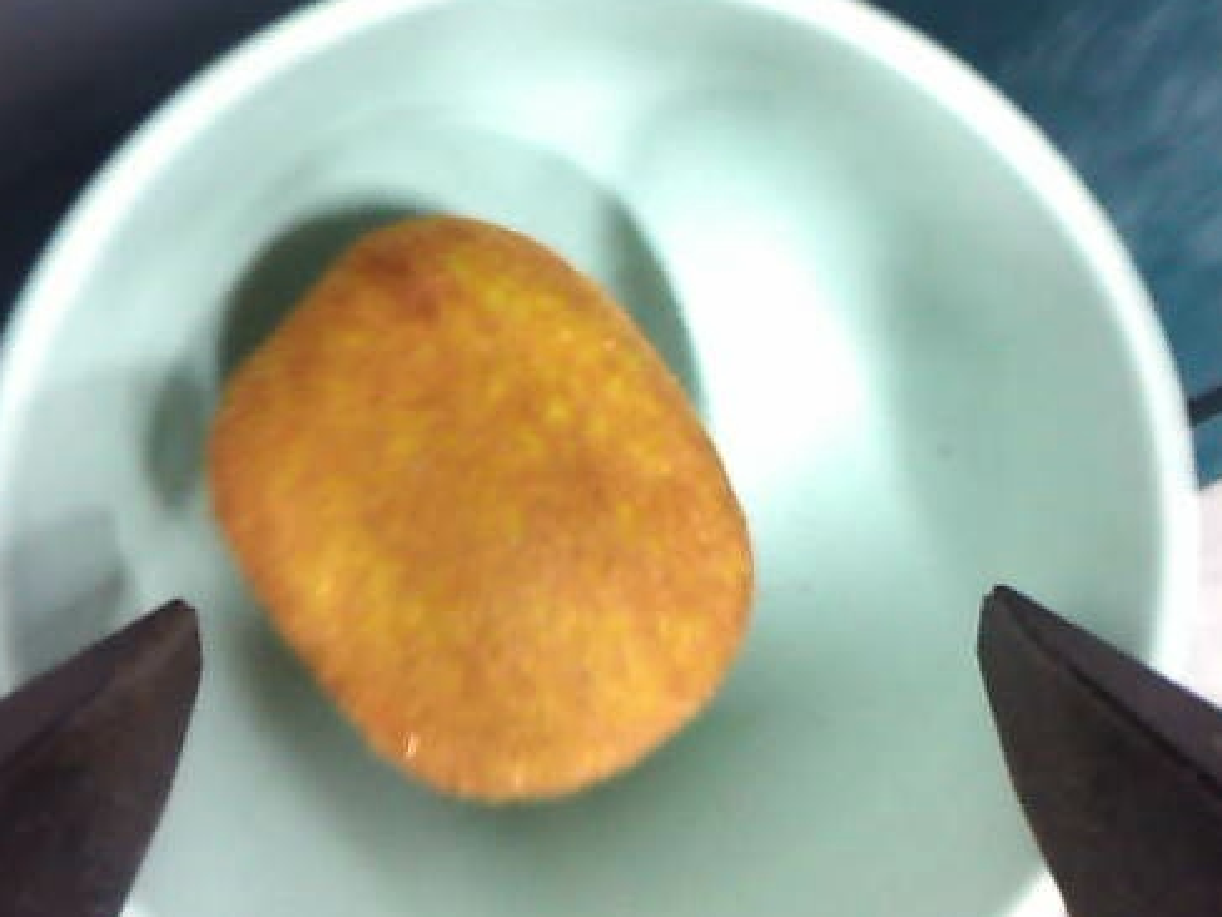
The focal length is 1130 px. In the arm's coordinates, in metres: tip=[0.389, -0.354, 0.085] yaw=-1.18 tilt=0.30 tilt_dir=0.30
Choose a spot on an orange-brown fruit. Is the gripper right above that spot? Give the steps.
Orange-brown fruit: at (479, 502)
Where the gripper would land: (602, 613)
Error right in the image ~ -0.014 m
Error up in the image ~ 0.013 m
Image right, in the arm's axes = (cos(yaw), sin(yaw)) = (cos(-1.18), sin(-1.18)) = (0.381, -0.925)
Image up, in the arm's axes = (-sin(yaw), cos(yaw)) = (0.925, 0.381)
Move = error right * image right + error up * image up = -0.014 * (0.381, -0.925) + 0.013 * (0.925, 0.381) = (0.007, 0.018) m
Target = tip + move = (0.389, -0.354) + (0.007, 0.018) = (0.396, -0.336) m
Length of the move = sqrt(0.007**2 + 0.018**2) = 0.019 m
Lined up (within 0.02 m)? 0.019 < 0.02, so yes
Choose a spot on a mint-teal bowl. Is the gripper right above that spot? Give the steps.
Mint-teal bowl: at (952, 374)
Where the gripper would land: (602, 613)
Error right in the image ~ 0.050 m
Error up in the image ~ 0.025 m
Image right, in the arm's axes = (cos(yaw), sin(yaw)) = (cos(-1.18), sin(-1.18)) = (0.381, -0.925)
Image up, in the arm's axes = (-sin(yaw), cos(yaw)) = (0.925, 0.381)
Move = error right * image right + error up * image up = 0.050 * (0.381, -0.925) + 0.025 * (0.925, 0.381) = (0.042, -0.037) m
Target = tip + move = (0.389, -0.354) + (0.042, -0.037) = (0.431, -0.391) m
Length of the move = sqrt(0.042**2 + (-0.037)**2) = 0.056 m
Lined up (within 0.02 m)? 0.056 >= 0.02, so no
